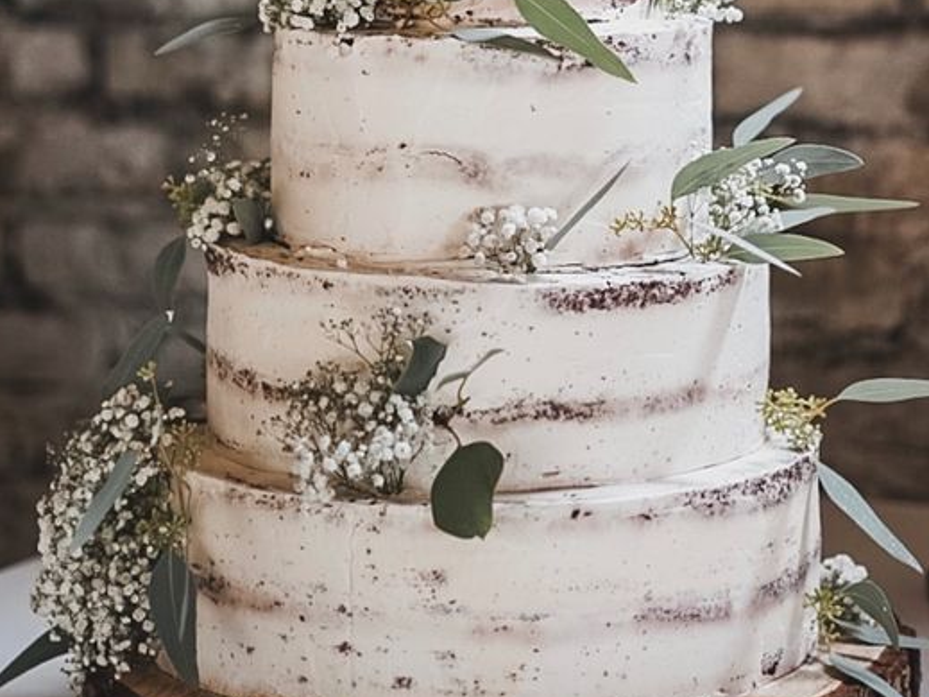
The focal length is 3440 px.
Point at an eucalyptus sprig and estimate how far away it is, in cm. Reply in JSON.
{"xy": [809, 432], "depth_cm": 177.6}
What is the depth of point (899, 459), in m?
2.349
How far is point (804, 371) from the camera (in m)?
2.367
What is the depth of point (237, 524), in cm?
171.5
